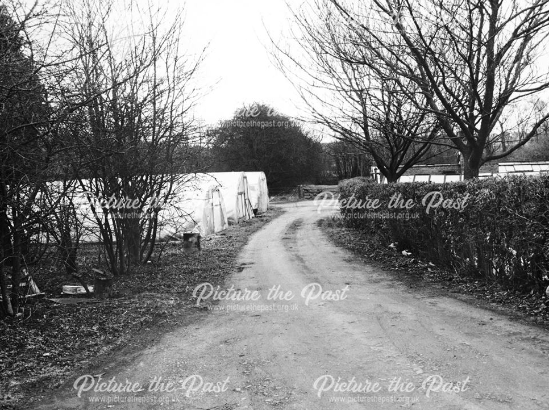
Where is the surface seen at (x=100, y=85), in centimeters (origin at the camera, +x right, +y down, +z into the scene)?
(-252, -173, 628)

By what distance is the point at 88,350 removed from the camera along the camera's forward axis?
16.7ft

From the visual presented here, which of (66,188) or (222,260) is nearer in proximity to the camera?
(66,188)

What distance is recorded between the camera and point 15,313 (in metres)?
5.81

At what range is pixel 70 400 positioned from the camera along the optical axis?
392 cm

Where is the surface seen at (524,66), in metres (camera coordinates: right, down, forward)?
(5.19, -2.87, 9.05)

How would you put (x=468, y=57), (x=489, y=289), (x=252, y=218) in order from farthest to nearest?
(x=252, y=218) > (x=468, y=57) > (x=489, y=289)

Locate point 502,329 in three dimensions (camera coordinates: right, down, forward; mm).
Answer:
(2790, 1523, 5332)

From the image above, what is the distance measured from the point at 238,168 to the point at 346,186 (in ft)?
76.7

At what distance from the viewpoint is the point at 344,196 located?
18704 millimetres

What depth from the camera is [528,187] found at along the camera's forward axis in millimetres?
5953

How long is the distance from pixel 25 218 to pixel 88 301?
7.01ft

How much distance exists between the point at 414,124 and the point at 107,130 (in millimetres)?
9743

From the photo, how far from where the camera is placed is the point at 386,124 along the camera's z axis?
11575 millimetres

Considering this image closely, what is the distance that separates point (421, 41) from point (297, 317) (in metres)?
6.06

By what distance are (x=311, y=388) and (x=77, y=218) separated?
14.9ft

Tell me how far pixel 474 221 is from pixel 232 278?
4.81 meters

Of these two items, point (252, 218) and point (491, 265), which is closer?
point (491, 265)

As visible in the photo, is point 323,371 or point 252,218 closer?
point 323,371

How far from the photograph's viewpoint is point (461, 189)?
304 inches

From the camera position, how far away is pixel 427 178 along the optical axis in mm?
26960

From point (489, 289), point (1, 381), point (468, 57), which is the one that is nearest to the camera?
point (1, 381)

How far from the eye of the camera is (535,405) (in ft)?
11.3
